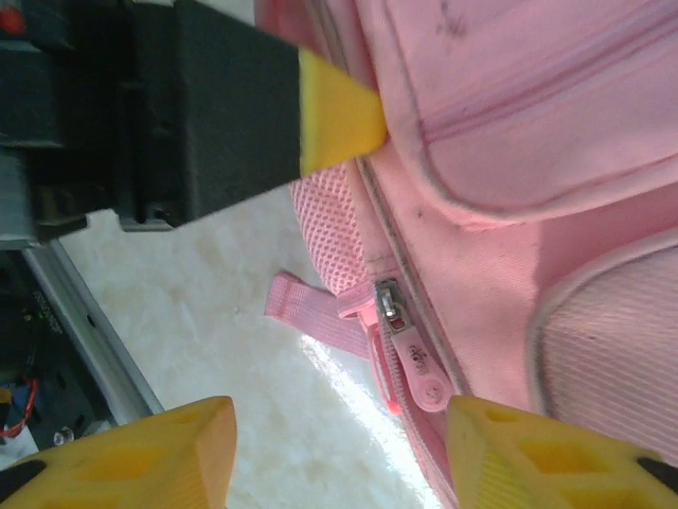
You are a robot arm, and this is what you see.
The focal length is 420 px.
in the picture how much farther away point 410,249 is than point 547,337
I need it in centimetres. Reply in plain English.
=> Around 2.8 cm deeper.
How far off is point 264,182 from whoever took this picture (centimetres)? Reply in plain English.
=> Looks like 11.7 cm.
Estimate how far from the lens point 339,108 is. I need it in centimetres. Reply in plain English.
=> 12.2 cm.
